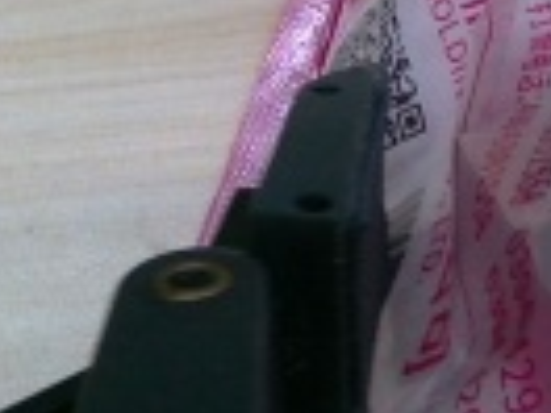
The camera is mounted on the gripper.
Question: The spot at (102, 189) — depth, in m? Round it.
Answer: 0.15 m

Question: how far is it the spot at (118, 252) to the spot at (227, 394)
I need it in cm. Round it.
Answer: 8 cm

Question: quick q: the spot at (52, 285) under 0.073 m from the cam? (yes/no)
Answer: no

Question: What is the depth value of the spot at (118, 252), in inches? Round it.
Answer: 6 in

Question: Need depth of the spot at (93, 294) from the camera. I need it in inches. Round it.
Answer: 6 in

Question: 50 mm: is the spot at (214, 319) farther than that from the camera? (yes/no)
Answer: yes

